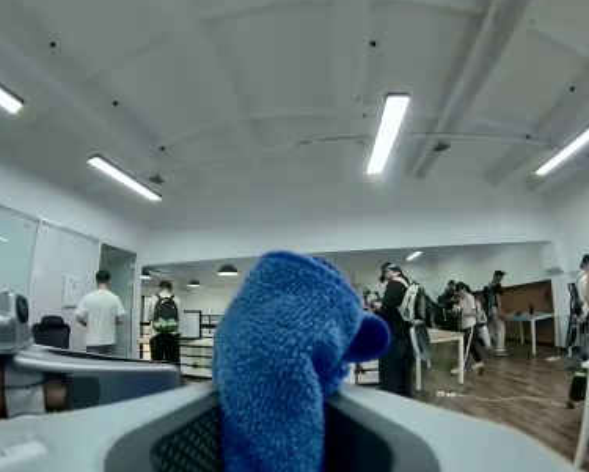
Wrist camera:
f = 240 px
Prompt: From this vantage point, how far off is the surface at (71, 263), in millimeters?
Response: around 2601 millimeters

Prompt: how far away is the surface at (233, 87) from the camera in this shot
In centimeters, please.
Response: around 250.3 centimeters

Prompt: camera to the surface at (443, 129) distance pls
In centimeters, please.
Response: around 285.5 centimeters

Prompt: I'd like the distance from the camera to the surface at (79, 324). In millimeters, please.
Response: around 2526 millimeters

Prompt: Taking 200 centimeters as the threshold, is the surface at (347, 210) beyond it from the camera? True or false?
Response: true

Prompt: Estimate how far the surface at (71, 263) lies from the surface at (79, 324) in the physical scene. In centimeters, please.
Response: around 91.6 centimeters

